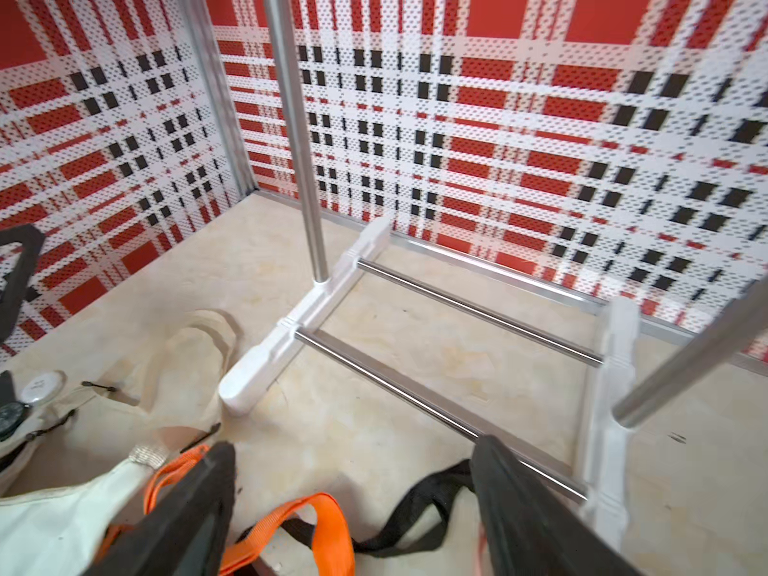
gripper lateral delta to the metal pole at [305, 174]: Left by 5.6 centimeters
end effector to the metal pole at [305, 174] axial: 31.8 centimeters
